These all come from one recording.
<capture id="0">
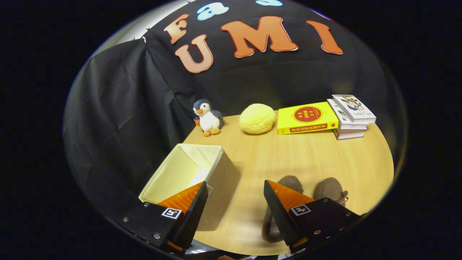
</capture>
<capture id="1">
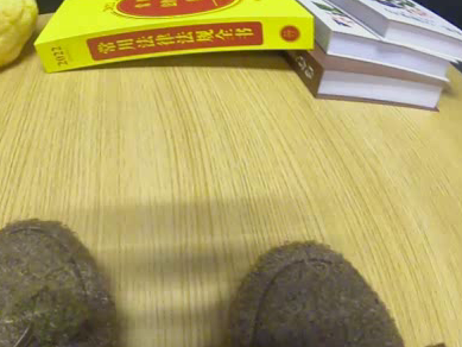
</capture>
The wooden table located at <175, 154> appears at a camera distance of 0.279 metres.
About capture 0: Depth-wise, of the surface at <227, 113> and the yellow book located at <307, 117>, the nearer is the yellow book located at <307, 117>.
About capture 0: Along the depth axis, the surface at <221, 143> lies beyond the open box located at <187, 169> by 0.159 metres.
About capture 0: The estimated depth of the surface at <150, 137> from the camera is 0.761 metres.
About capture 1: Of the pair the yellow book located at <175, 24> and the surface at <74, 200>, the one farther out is the yellow book located at <175, 24>.
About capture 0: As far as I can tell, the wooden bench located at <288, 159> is 0.378 metres from the camera.
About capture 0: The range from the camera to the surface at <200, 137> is 0.677 metres.
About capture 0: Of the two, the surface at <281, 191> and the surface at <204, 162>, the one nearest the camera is the surface at <281, 191>.
